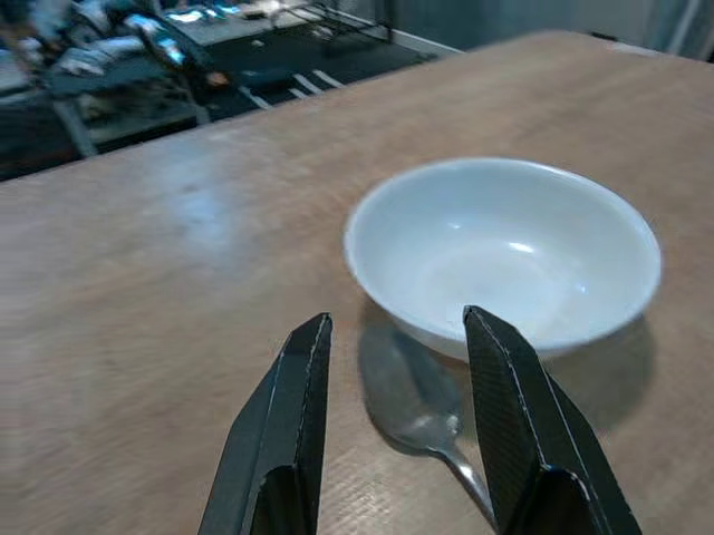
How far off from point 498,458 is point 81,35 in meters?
1.849

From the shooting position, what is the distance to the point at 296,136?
450 millimetres

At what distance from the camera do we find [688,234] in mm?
282

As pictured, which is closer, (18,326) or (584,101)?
(18,326)

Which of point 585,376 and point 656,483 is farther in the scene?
point 585,376

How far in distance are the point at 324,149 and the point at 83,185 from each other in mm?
221

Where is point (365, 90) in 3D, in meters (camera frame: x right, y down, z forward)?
(0.005, -0.204, 0.529)

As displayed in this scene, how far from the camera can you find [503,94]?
488 mm

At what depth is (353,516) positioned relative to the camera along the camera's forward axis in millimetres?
176

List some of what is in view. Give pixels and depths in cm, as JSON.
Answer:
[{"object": "spoon", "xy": [424, 419], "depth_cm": 19.4}]

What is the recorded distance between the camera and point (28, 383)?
242 mm

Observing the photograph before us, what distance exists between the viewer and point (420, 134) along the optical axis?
42.9 centimetres

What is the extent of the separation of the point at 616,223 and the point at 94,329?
0.299m

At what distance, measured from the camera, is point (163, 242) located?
0.332 meters

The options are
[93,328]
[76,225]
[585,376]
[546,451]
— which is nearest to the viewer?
[546,451]

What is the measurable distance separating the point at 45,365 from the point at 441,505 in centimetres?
22.3

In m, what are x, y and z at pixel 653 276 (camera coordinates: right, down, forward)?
(0.128, 0.005, 0.198)

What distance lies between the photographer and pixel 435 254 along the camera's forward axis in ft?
0.900
